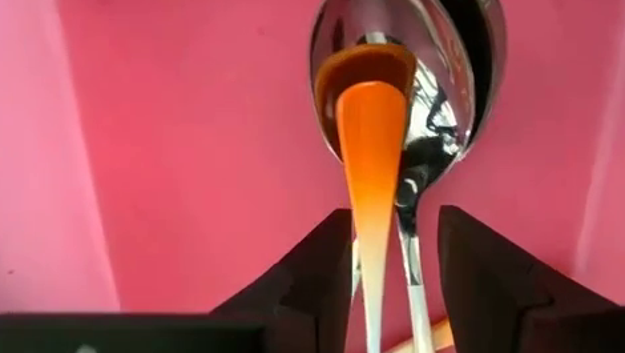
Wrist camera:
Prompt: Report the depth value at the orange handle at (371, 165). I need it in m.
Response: Approximately 0.094m.

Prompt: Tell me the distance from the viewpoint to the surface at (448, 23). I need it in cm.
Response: Estimated at 9.1cm.

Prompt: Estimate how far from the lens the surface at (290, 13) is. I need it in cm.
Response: 11.9cm from the camera.

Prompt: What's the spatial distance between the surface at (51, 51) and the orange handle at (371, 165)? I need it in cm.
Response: They're about 11.5cm apart.

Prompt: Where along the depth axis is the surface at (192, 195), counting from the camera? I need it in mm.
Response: 149mm.

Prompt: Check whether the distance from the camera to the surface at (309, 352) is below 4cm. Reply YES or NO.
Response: NO

